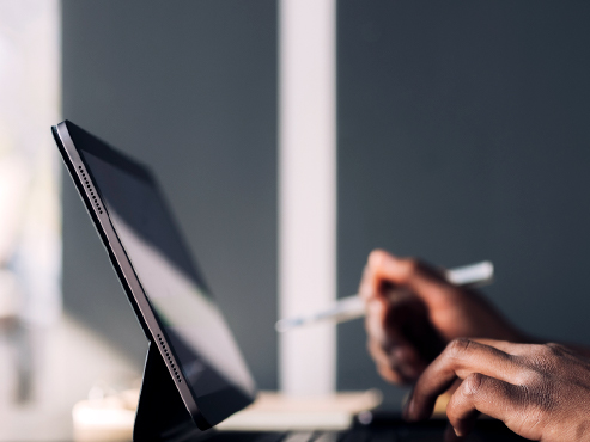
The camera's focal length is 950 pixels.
- Distance from camera to point column 273, row 19 minus distance to the stylus at pixel column 359, row 307: what is it?
(A) 36.3 cm (B) 20.2 cm (C) 11.2 cm
- (B) 20.2 cm
- whats closer to the camera the tablet or point column 86, row 246
(A) point column 86, row 246 (B) the tablet
- (B) the tablet
- Give me the depth of point column 143, row 130.
(A) 220.9 cm (B) 484.9 cm (C) 100.6 cm
- (C) 100.6 cm
- If I'm looking through this camera, how far away is point column 408, row 305?
(A) 77.5 cm (B) 45.3 cm
- (A) 77.5 cm
- Tell me how far it is between the stylus at pixel column 359, row 307 and the tablet at pixel column 158, row 276.
(A) 22.7 cm (B) 36.6 cm (C) 59.2 cm
- (B) 36.6 cm
- Point column 143, row 130 to point column 408, row 305, how far?
(A) 39.6 cm (B) 63.3 cm (C) 15.4 cm (D) 24.7 cm
- (A) 39.6 cm
- Let me check the distance from point column 273, row 19 to point column 86, row 246.
(A) 56.8 cm (B) 9.3 cm (C) 31.1 cm (D) 17.1 cm
- (C) 31.1 cm
